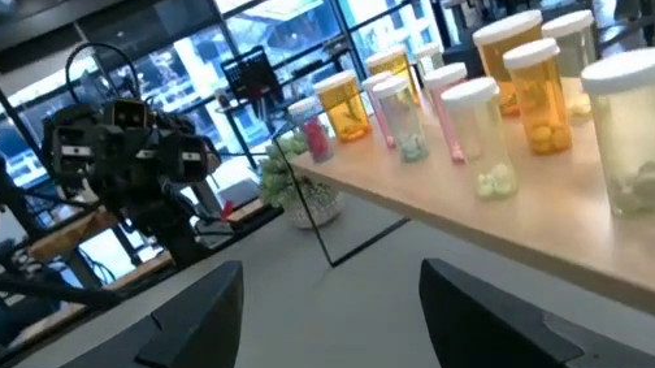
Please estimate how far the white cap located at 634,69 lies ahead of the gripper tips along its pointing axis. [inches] 2.3 in or so.
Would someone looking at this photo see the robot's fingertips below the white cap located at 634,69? Yes.
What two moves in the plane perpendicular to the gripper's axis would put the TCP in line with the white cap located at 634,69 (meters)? Move 0.106 m to the right and 0.051 m up.
